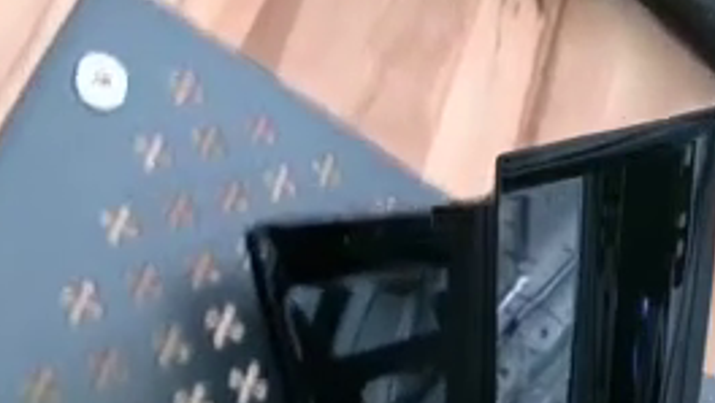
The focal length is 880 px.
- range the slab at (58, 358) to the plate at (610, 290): 3.4 inches.
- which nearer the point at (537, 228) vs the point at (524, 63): The point at (537, 228).
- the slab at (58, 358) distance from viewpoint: 5.5 inches.
